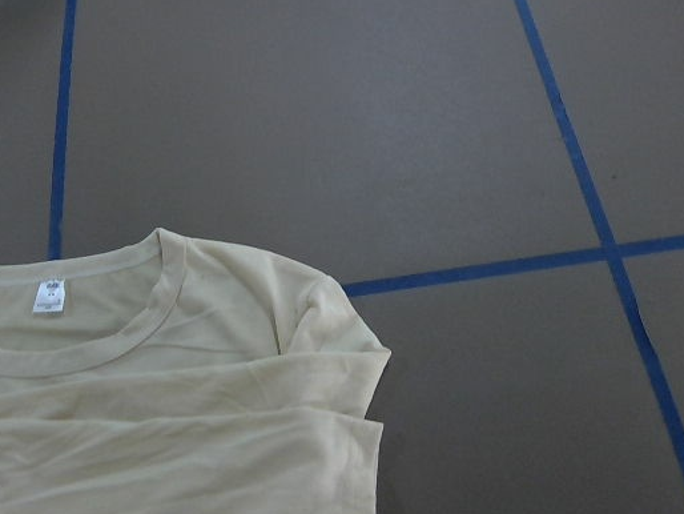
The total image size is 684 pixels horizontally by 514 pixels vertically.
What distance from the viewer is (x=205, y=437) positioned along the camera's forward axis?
39.0cm

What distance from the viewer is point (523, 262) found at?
432 millimetres

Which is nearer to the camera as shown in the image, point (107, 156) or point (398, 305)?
point (398, 305)

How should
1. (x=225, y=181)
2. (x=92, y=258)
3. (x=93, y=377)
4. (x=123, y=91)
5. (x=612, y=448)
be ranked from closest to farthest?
(x=612, y=448), (x=93, y=377), (x=92, y=258), (x=225, y=181), (x=123, y=91)

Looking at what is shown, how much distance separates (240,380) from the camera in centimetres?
40.2

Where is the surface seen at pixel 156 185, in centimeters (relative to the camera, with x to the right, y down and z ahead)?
(-14.3, -5.5, 46.7)

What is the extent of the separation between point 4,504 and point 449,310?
1.007 ft

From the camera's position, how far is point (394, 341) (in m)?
0.414

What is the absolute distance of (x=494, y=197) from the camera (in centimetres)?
45.3

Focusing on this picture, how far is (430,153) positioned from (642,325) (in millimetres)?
186

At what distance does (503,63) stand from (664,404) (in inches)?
11.01

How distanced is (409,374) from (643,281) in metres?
0.170

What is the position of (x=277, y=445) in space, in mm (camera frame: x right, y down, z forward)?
(-40, 116, 385)

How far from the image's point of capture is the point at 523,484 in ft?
1.232

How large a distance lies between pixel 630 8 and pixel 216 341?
434 millimetres

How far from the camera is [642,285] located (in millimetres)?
422

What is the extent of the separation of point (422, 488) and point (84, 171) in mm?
341

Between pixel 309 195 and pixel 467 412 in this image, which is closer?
pixel 467 412

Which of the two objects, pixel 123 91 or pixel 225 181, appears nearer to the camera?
pixel 225 181

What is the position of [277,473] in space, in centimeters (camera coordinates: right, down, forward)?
(-3.9, 13.1, 37.9)

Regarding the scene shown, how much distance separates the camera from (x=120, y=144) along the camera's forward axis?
48.6cm

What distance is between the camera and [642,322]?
1.352ft

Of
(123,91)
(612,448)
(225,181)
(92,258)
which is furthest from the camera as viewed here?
(123,91)
